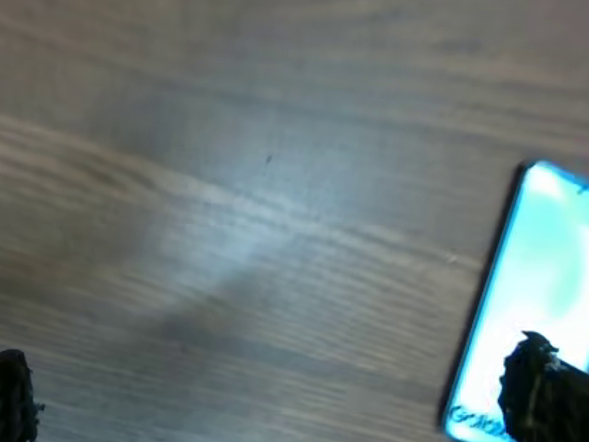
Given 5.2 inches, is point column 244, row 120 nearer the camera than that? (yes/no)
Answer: No.
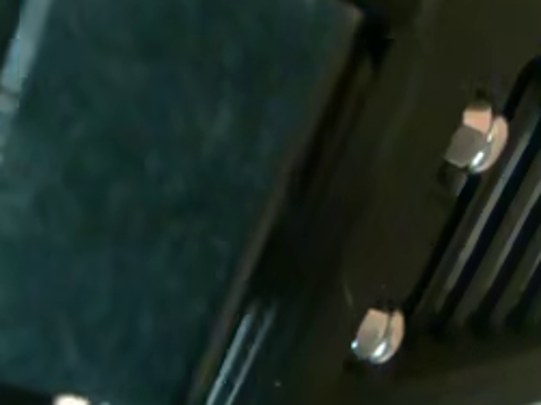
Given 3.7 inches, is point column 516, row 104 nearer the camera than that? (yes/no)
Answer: Yes.
